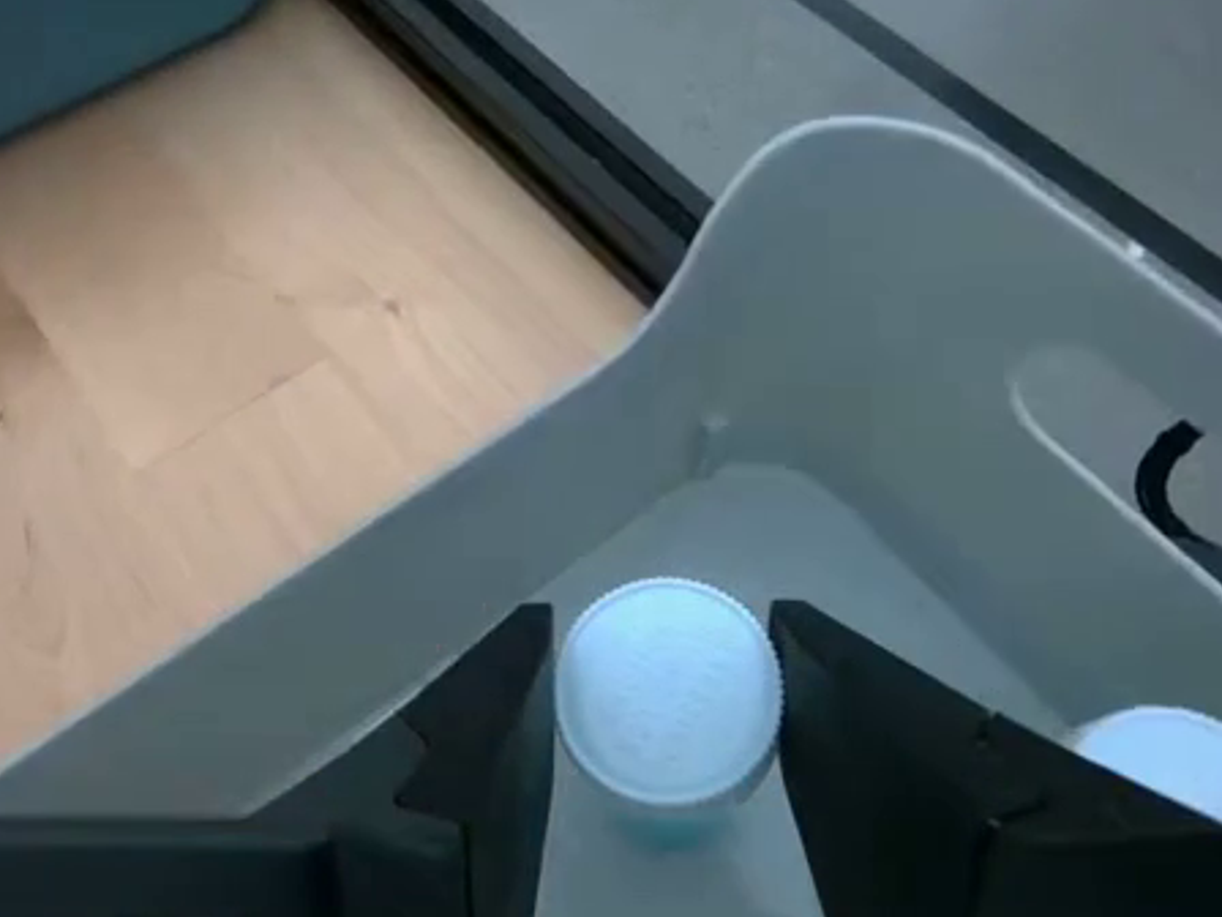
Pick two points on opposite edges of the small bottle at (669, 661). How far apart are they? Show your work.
Real span ≈ 2.5 cm
Endpoints: (669, 579), (669, 809)
Span in pixels = 809 − 579 = 230 px
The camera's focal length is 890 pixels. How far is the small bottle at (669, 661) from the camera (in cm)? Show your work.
Distance from the camera = focal length × real span ÷ span in pixels = 890 × 2.5 ÷ 230 = 9.7 cm
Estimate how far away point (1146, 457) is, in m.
0.124
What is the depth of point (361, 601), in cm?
12.9
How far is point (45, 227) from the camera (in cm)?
21.4
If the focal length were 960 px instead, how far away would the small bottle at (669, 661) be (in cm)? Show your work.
Distance from the camera = focal length × real span ÷ span in pixels = 960 × 2.5 ÷ 230 = 10.4 cm
